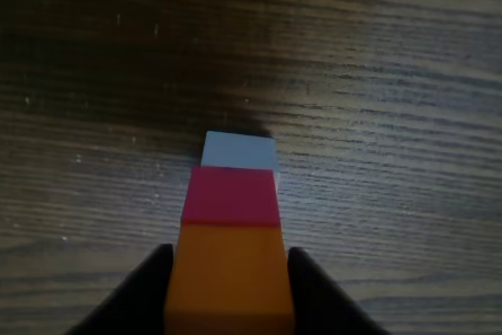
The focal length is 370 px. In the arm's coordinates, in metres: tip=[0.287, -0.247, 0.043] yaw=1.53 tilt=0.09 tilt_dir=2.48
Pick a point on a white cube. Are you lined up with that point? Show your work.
White cube: at (239, 150)
Going straight down, the gripper lands at: (227, 170)
Gap right in the image ≈ 0.005 m
Gap up in the image ≈ 0.014 m
Image right, in the arm's axes = (cos(yaw), sin(yaw)) = (cos(1.53), sin(1.53)) = (0.041, 0.999)
Image up, in the arm's axes = (-sin(yaw), cos(yaw)) = (-0.999, 0.041)
Move = gap right × image right + gap up × image up = 0.005 × (0.041, 0.999) + 0.014 × (-0.999, 0.041) = (-0.014, 0.006) m
New position = tip + move = (0.287, -0.247) + (-0.014, 0.006) = (0.273, -0.241) m
Length of the move = √((-0.014)² + 0.006²) = 0.015 m
Lined up (within 0.02 m)? 0.015 < 0.02, so yes
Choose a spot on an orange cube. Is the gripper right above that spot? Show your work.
Orange cube: at (231, 296)
Going straight down, the gripper lands at: (227, 170)
Gap right in the image ≈ 0.001 m
Gap up in the image ≈ 0.013 m, ignoring height (the point only appears below the landing spot because of the viewpoint)
Image right, in the arm's axes = (cos(yaw), sin(yaw)) = (cos(1.53), sin(1.53)) = (0.041, 0.999)
Image up, in the arm's axes = (-sin(yaw), cos(yaw)) = (-0.999, 0.041)
Move = gap right × image right + gap up × image up = 0.001 × (0.041, 0.999) + 0.013 × (-0.999, 0.041) = (-0.013, 0.002) m
New position = tip + move = (0.287, -0.247) + (-0.013, 0.002) = (0.274, -0.245) m
Length of the move = √((-0.013)² + 0.002²) = 0.013 m
Lined up (within 0.02 m)? 0.013 < 0.02, so yes
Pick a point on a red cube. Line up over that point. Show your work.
Red cube: at (231, 197)
Going straight down, the gripper lands at: (227, 170)
Gap right in the image ≈ 0.002 m
Gap up in the image ≈ 0.014 m, ignoring height (the point only appears below the landing spot because of the viewpoint)
Image right, in the arm's axes = (cos(yaw), sin(yaw)) = (cos(1.53), sin(1.53)) = (0.041, 0.999)
Image up, in the arm's axes = (-sin(yaw), cos(yaw)) = (-0.999, 0.041)
Move = gap right × image right + gap up × image up = 0.002 × (0.041, 0.999) + 0.014 × (-0.999, 0.041) = (-0.014, 0.003) m
New position = tip + move = (0.287, -0.247) + (-0.014, 0.003) = (0.273, -0.244) m
Length of the move = √((-0.014)² + 0.003²) = 0.014 m
Lined up to begin with (within 0.02 m)? 0.014 < 0.02, so yes
